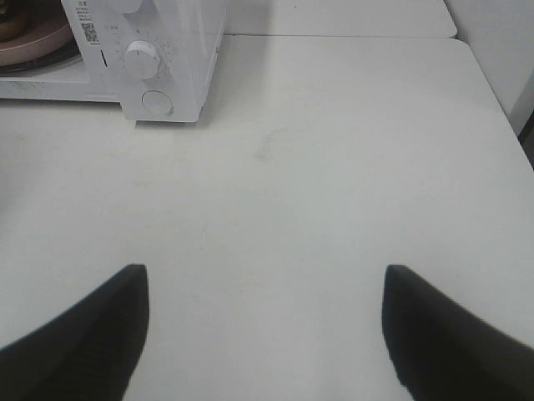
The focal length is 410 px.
- the round button near (156, 102) sideways correction: Left 0.126 m
- the round button near (156, 102) along-axis offset from fingertips: 0.412 m
